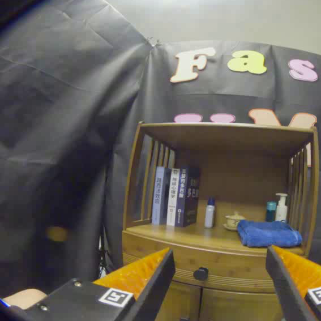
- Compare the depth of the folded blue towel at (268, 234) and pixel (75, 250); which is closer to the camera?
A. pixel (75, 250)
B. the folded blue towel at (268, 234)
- B
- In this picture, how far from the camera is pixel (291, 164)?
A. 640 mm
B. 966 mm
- A
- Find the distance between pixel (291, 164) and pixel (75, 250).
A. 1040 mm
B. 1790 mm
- A
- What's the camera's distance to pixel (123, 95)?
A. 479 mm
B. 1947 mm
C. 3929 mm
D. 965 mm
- D
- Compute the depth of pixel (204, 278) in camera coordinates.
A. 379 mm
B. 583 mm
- A
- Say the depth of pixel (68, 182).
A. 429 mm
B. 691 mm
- B
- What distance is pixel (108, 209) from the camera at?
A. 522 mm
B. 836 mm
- B
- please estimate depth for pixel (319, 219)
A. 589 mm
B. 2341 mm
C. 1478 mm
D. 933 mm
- A
